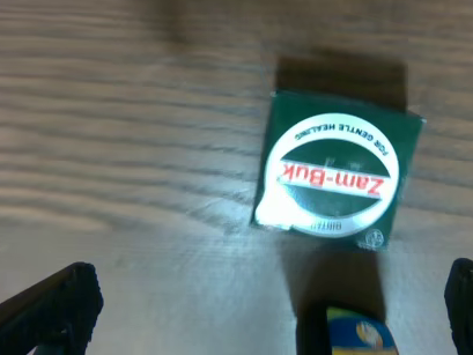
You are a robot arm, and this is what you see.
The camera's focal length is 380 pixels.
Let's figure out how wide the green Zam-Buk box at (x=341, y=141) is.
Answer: About 6.0 centimetres.
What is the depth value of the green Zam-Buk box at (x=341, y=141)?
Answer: About 15.5 centimetres.
